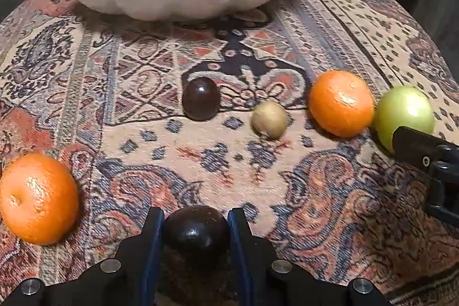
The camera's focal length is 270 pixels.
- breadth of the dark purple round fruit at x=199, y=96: 1 inch
